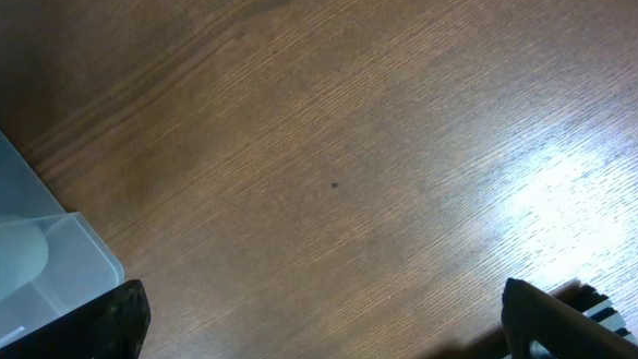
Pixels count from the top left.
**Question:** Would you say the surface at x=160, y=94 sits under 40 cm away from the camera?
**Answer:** yes

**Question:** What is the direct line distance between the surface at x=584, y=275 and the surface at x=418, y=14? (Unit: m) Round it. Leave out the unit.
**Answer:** 0.25

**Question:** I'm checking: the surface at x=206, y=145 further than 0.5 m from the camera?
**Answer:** no

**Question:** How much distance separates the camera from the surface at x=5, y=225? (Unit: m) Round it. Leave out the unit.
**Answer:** 0.29

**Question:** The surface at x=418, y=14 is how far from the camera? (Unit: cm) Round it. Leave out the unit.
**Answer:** 26

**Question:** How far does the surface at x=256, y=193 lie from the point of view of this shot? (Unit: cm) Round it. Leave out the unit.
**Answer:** 29

